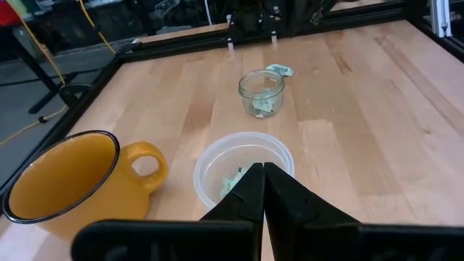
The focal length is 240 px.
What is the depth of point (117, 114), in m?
0.47
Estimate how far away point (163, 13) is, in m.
2.69
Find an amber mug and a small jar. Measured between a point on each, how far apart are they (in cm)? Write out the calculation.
Amber mug: pixel (80, 187), depth ≈ 28.8 cm
Small jar: pixel (262, 84), depth ≈ 38.3 cm
Difference in the image plane ≈ 27.8 cm
Depth difference = 38.3 - 28.8 = 9.5 cm
Total distance = sqrt(difference in the image plane^2 + depth difference^2) = sqrt(27.8^2 + 9.5^2) = 29.4 cm
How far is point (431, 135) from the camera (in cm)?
29.5
